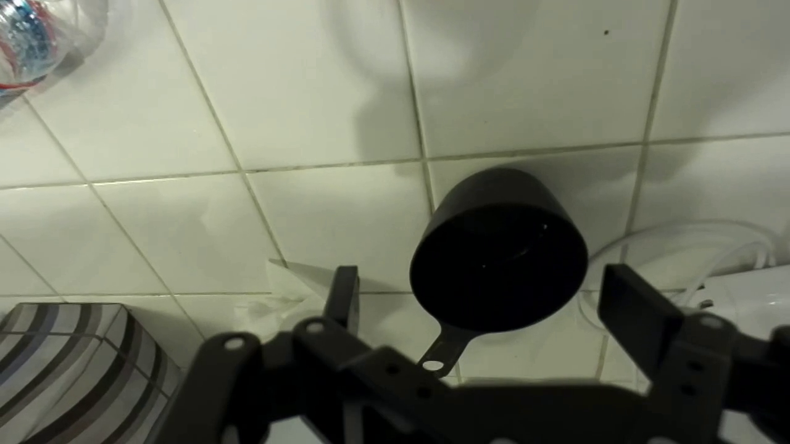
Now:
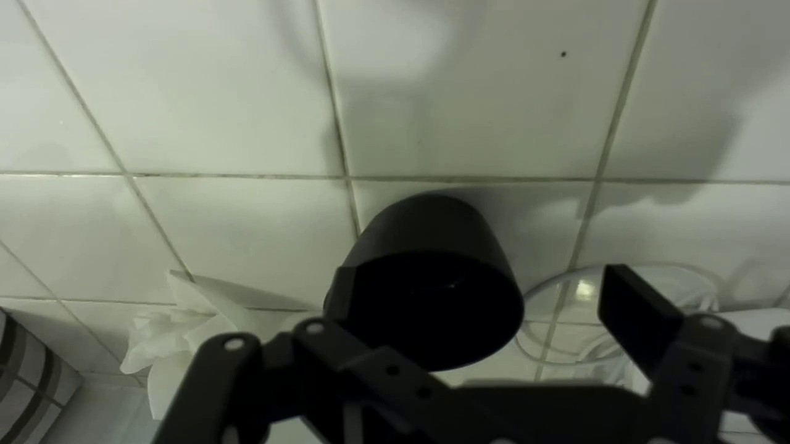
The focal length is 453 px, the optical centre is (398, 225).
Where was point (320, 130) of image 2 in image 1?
[399, 120]
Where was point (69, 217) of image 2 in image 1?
[190, 215]
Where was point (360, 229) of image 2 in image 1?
[434, 207]
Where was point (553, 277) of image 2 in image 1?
[613, 242]
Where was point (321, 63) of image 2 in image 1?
[405, 61]
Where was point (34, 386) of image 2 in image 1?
[148, 376]
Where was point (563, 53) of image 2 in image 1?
[605, 31]
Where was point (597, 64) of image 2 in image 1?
[636, 38]
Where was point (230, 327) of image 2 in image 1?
[322, 305]
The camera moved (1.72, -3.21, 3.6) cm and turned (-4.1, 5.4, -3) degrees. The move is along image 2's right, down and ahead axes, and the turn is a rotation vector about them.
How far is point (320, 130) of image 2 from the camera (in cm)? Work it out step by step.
Match in image 1: (399, 120)
Lens distortion: small
With the camera's turn undone = (399, 120) rotated by (4.1, -5.4, 3) degrees = (362, 84)
Parallax in y = 84 − 130 = -46 px
Pixels from centre = 84 − 225 = -141 px
Depth = (focal length × move down − pixels from centre × move ahead) / parallax = (453 × (-3.21) − (-141) × 3.6) / (-46) = (-1454.13 − (-507.6)) / (-46) = -946.53 / (-46) = 20.6 cm
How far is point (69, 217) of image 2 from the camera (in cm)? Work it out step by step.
Match in image 1: (190, 215)
Lens distortion: small
With the camera's turn undone = (190, 215) rotated by (4.1, -5.4, 3) degrees = (136, 168)
Parallax in x = 136 − 69 = 67 px
Pixels from centre = 136 − 398 = -262 px
Depth = (focal length × move right − pixels from centre × move ahead) / parallax = (453 × 1.72 − (-262) × 3.6) / 67 = (779.16 − (-943.2)) / 67 = 1722.36 / 67 = 25.7 cm
